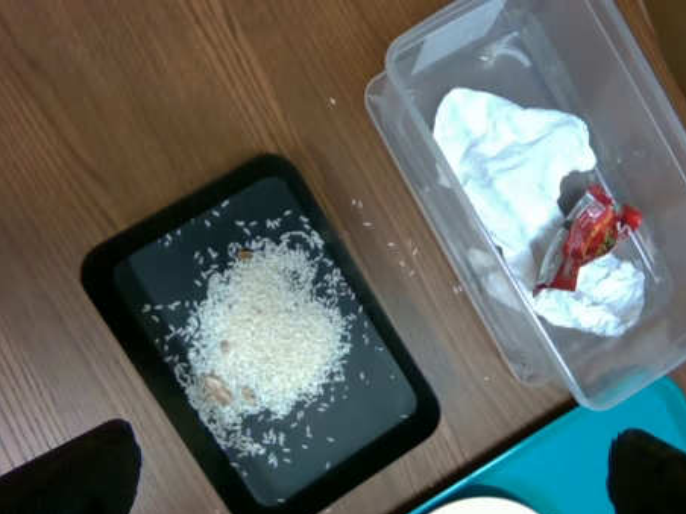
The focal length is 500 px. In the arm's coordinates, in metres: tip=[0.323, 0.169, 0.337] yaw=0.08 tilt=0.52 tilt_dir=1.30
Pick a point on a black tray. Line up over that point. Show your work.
Black tray: pixel (140, 267)
Where the gripper would land: (300, 326)
Error right in the image: about -0.133 m
Error up in the image: about 0.049 m
Image right, in the arm's axes = (cos(yaw), sin(yaw)) = (cos(0.08), sin(0.08)) = (0.997, 0.080)
Image up, in the arm's axes = (-sin(yaw), cos(yaw)) = (-0.080, 0.997)
Move = error right * image right + error up * image up = -0.133 * (0.997, 0.080) + 0.049 * (-0.080, 0.997) = (-0.137, 0.038) m
Target = tip + move = (0.323, 0.169) + (-0.137, 0.038) = (0.186, 0.207) m
Length of the move = sqrt((-0.137)^2 + 0.038^2) = 0.142 m
Already lined up (within 0.02 m)? 0.142 >= 0.02, so no
